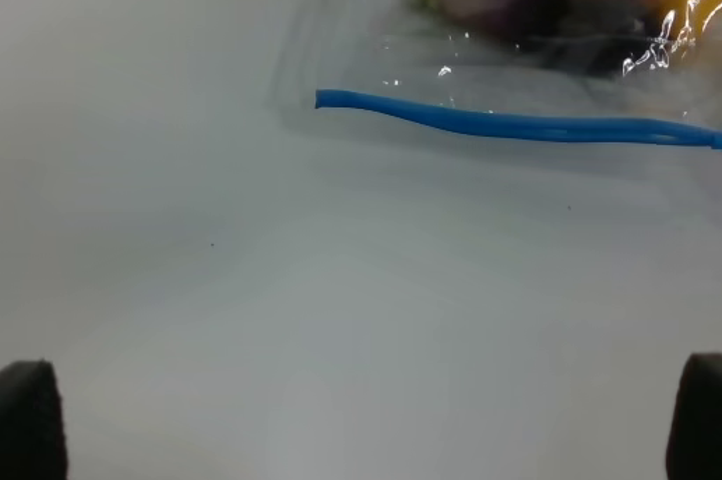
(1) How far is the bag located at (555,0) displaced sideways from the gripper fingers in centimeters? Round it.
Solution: 12 cm right
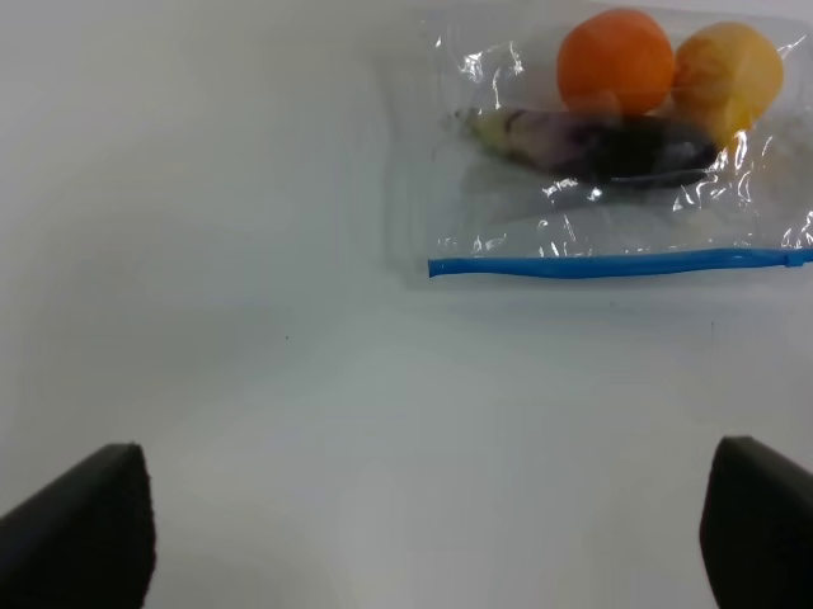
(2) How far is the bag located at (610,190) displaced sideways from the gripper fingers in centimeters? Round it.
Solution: 13 cm right
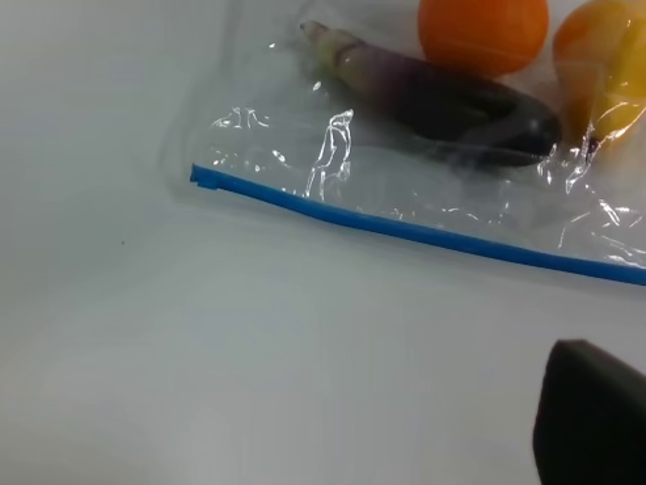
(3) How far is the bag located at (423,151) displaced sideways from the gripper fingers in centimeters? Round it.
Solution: 11 cm right
